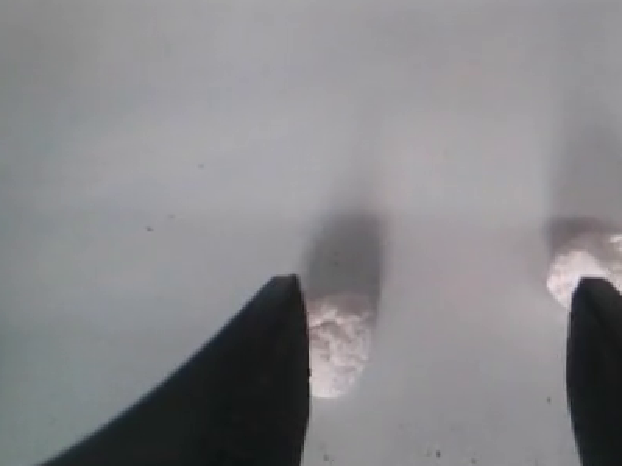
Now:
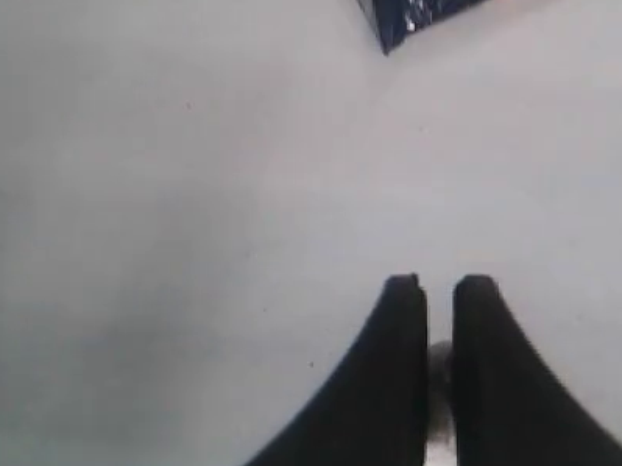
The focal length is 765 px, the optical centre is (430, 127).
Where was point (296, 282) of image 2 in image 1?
[142, 151]
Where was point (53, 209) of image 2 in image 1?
out of view
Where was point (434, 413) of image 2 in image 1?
on the gripper
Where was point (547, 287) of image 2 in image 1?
[413, 128]
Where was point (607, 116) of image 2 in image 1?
out of view
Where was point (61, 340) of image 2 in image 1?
out of view
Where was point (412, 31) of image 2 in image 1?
out of view
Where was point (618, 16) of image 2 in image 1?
out of view
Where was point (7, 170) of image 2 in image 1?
out of view
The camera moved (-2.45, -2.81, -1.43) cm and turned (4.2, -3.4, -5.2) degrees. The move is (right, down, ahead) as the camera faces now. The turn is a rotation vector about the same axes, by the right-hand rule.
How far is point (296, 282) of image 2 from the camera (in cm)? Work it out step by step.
In image 1: (142, 151)
Lens distortion: small
Without the rotation = (142, 151) rotated by (-4.2, 3.4, 5.2) degrees = (188, 182)
Parallax in x = 188 − 296 = -108 px
Pixels from centre = 188 − 430 = -242 px
Depth = (focal length × move right − pixels from centre × move ahead) ÷ parallax = (765 × (-2.45) − (-242) × (-1.43)) ÷ (-108) = (-1874.25 − 346.06) ÷ (-108) = -2220.31 ÷ (-108) = 20.6 cm
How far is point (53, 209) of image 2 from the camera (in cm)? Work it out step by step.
In image 1: out of view, so can't triangulate
Estimated depth ≈ 22.4 cm
